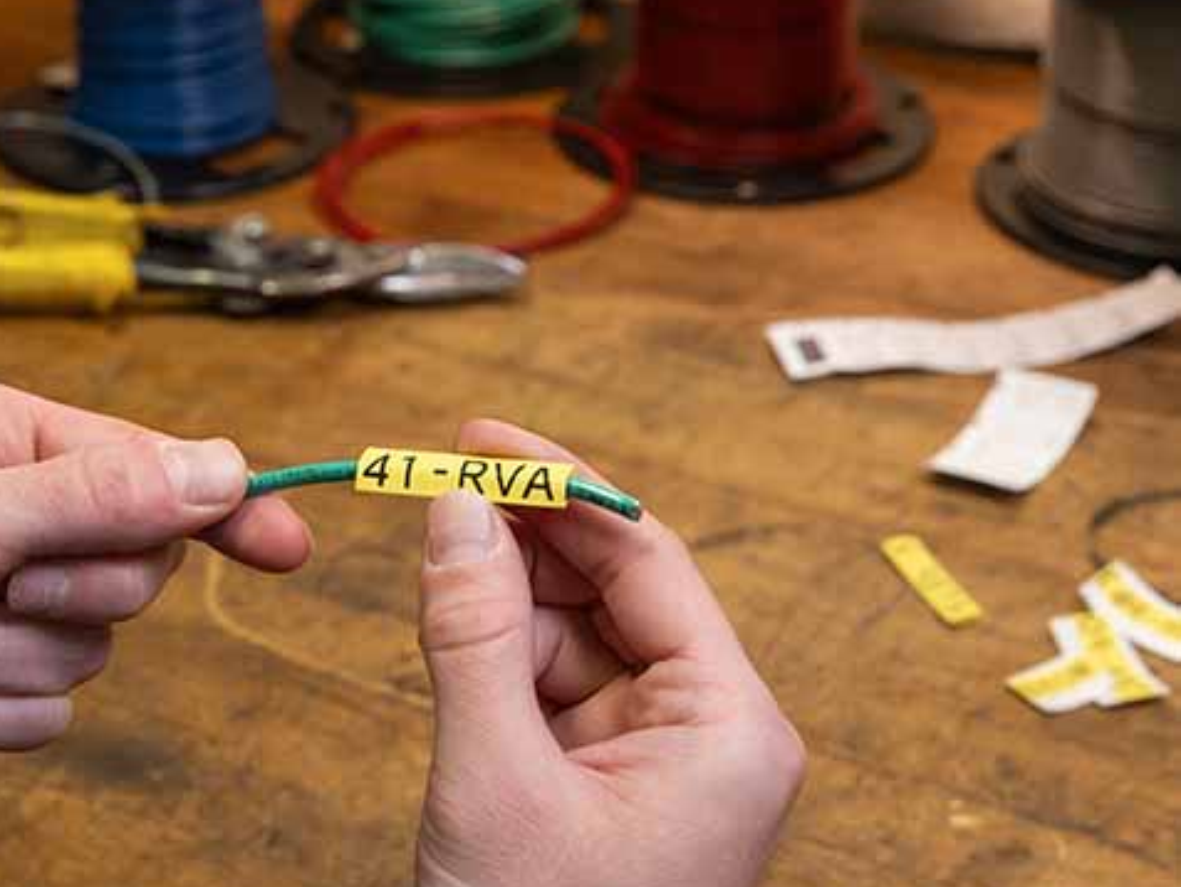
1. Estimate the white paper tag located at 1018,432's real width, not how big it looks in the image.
Around 32 mm.
